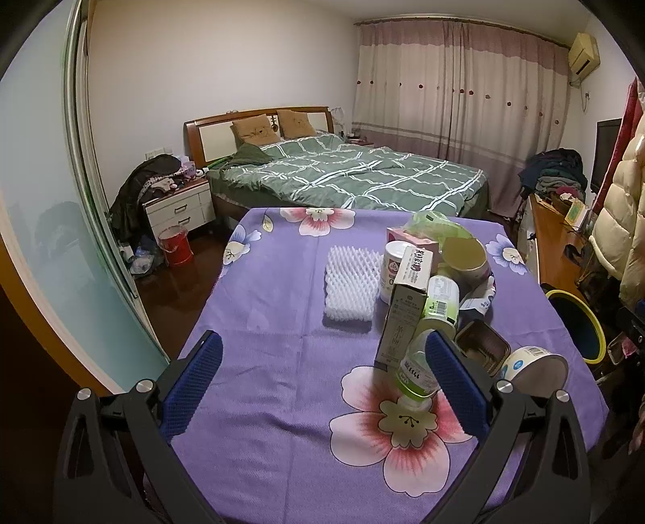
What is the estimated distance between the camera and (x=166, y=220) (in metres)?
1.65

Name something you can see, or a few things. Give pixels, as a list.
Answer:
- clear bottle (415, 375)

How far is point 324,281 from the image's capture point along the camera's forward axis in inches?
15.40

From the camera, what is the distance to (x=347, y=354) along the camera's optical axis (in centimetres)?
27.9

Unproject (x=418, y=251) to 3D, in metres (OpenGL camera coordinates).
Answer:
(0.102, 0.015, -0.242)

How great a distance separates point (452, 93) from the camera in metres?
2.18

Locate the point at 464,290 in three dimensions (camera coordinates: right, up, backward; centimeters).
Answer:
(21.3, -3.7, -32.2)

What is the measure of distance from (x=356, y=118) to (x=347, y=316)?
3.74 m

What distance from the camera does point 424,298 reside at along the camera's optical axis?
19.5cm

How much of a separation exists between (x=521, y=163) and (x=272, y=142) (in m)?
2.81

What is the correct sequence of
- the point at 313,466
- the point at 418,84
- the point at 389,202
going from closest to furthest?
the point at 313,466 → the point at 389,202 → the point at 418,84

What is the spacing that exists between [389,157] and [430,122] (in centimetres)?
134.7

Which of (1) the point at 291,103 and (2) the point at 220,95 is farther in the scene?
(1) the point at 291,103

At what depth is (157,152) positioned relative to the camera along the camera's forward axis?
1681 mm

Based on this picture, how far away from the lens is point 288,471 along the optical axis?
16.6 cm

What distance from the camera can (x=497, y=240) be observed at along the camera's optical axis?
474mm

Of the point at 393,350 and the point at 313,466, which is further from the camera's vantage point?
the point at 393,350

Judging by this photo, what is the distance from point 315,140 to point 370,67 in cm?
172.3
